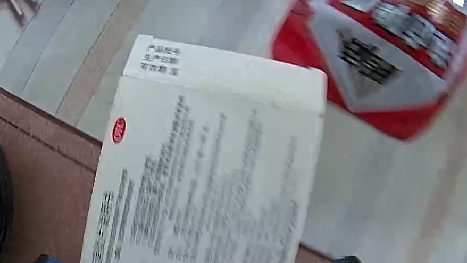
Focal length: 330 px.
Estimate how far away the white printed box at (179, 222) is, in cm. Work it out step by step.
True span: about 7.1 cm
Opposite edges: (90, 203), (297, 249)
Span in the image = sqrt((297 - 90)^2 + (249 - 203)^2) = 212 px
Depth = focal length * true span / span in the image = 330 * 7.1 / 212 = 11.1 cm
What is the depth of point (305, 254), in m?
0.12
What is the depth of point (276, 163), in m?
0.10
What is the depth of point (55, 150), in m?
0.13
